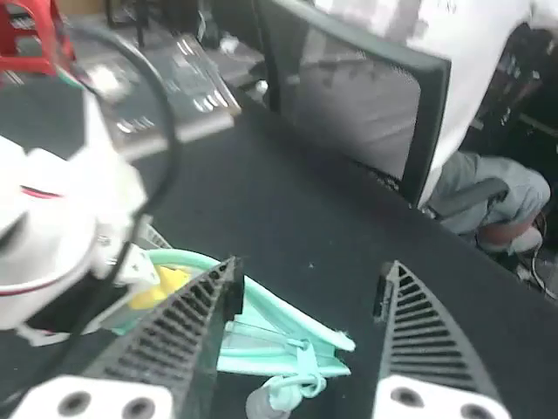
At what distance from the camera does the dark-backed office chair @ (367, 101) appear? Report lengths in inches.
24.9 in.
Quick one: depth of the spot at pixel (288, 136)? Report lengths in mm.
608 mm.
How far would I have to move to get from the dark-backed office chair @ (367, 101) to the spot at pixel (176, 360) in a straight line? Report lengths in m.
0.605 m.
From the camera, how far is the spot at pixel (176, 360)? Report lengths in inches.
3.4 in.
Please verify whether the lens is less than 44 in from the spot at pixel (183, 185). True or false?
True.
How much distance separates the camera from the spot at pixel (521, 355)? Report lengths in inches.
15.9 in.
